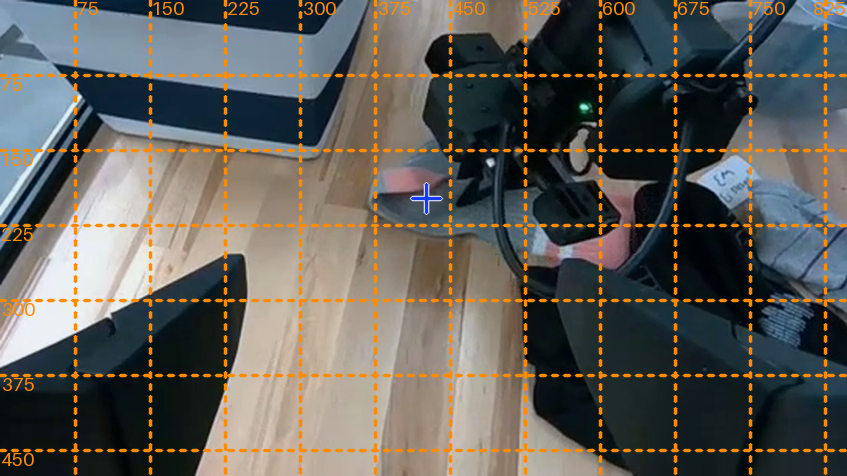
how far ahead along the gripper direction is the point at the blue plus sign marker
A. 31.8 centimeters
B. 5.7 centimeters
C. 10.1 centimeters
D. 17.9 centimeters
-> A
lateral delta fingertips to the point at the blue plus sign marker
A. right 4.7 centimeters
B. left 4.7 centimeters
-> A
